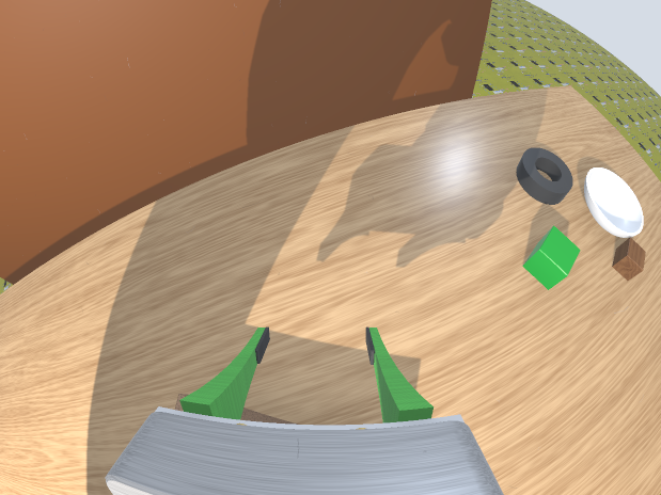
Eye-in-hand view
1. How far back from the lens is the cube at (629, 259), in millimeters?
174 millimeters
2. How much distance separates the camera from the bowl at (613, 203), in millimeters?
223 millimeters
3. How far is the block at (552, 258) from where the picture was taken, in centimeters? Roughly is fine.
18 centimeters
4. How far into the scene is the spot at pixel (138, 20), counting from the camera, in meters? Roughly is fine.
0.28 meters
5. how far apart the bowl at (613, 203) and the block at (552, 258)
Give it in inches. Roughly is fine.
7 inches
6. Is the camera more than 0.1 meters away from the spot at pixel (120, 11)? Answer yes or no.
Yes
